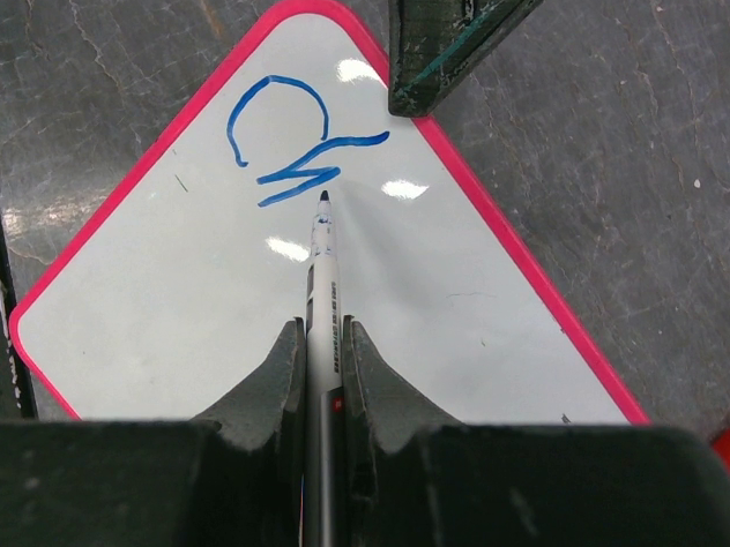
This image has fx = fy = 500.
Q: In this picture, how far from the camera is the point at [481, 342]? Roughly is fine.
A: 8 in or so.
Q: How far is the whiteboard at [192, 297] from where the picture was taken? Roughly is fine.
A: Roughly 9 in from the viewpoint.
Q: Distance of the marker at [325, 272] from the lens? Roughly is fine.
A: 6 in, roughly.
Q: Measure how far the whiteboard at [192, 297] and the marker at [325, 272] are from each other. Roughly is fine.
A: They're about 4 in apart.
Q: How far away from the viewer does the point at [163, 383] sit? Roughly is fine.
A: Close to 10 in.
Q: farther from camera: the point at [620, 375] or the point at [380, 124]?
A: The more distant is the point at [620, 375].
